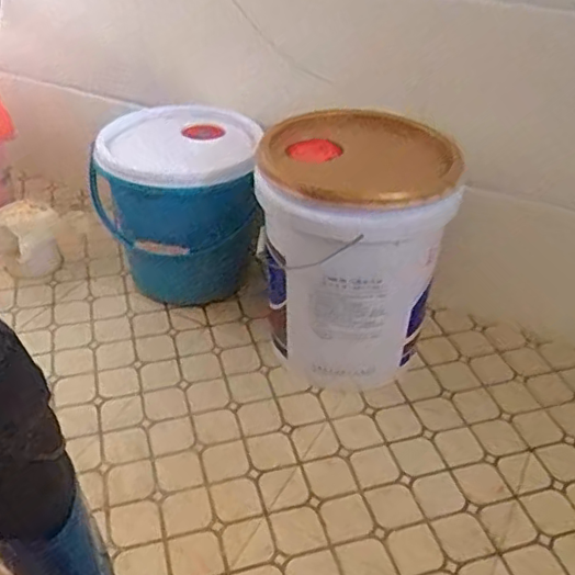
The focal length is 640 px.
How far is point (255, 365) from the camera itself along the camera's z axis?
1.152 m

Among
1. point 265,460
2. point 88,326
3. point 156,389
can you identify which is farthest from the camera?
point 88,326

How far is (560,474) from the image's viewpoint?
0.933 m

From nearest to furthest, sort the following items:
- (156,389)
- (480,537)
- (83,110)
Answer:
(480,537)
(156,389)
(83,110)

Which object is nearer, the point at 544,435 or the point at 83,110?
the point at 544,435

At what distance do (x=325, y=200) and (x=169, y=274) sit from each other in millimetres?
530

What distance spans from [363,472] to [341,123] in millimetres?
536

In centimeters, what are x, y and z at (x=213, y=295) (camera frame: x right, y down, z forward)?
(-15.2, 1.7, 131.6)

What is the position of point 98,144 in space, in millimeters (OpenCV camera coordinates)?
(-342, -259, 1164)

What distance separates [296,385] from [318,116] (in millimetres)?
449

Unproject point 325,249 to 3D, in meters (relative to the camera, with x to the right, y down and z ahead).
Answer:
(0.055, -0.055, 0.926)

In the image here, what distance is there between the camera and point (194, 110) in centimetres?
128.3

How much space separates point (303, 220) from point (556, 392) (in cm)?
54.5

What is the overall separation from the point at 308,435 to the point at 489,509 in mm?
285

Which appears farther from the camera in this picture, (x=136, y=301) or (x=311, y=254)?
(x=136, y=301)

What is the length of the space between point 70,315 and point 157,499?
0.481 metres

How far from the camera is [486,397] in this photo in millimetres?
1085

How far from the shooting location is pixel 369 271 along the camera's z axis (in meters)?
0.932

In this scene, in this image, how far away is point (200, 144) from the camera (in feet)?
4.001

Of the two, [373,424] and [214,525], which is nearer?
[214,525]

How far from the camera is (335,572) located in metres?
0.819

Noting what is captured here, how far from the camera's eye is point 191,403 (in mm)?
1069

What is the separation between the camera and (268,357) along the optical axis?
117.1 cm
